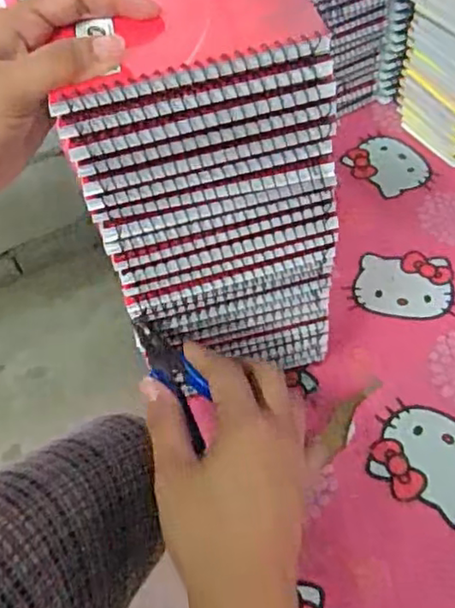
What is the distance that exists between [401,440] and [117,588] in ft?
0.906

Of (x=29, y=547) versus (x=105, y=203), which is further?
(x=29, y=547)

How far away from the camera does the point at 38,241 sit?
4.618ft

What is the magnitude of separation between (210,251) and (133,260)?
0.147 ft

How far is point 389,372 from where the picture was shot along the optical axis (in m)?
0.503

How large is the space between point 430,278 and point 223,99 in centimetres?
32.2

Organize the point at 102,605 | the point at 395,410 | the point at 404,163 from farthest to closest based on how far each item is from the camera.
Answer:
1. the point at 404,163
2. the point at 102,605
3. the point at 395,410

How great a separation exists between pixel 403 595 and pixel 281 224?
0.816 ft

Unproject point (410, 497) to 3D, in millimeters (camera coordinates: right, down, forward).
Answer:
(125, 128, 454)

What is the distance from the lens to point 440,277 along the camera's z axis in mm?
542

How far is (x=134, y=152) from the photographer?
11.56 inches

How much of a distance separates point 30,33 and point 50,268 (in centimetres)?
117.0

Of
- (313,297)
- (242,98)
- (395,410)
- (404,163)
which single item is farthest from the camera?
(404,163)

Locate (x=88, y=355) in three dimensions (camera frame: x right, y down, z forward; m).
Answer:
(-0.297, 0.101, 1.356)

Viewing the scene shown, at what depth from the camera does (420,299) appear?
531mm

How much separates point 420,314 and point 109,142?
33.3cm

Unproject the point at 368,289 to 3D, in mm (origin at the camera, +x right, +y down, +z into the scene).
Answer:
(120, -16, 541)

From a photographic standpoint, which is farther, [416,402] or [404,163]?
[404,163]

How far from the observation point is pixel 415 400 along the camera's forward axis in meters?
0.490

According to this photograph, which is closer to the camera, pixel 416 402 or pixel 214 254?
pixel 214 254

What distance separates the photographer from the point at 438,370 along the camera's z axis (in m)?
0.500

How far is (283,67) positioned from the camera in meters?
0.277

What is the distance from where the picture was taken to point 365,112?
2.150ft
